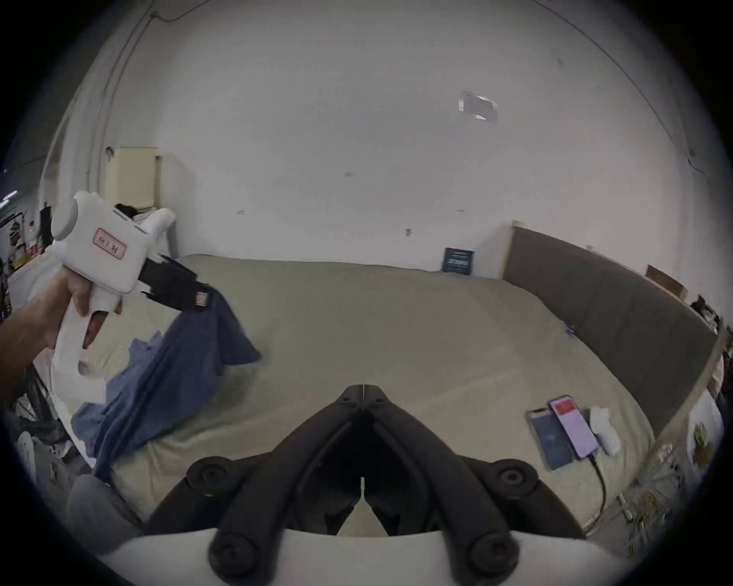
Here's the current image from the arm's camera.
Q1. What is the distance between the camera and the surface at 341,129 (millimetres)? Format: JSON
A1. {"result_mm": 910}

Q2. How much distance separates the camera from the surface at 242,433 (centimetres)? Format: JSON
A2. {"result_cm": 26.6}

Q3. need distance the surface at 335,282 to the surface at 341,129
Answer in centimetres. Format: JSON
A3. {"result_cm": 80.6}

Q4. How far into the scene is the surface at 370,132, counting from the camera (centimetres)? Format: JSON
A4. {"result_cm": 91.4}

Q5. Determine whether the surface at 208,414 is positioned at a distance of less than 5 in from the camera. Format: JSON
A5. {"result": false}

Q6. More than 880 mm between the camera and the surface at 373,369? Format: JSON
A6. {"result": false}

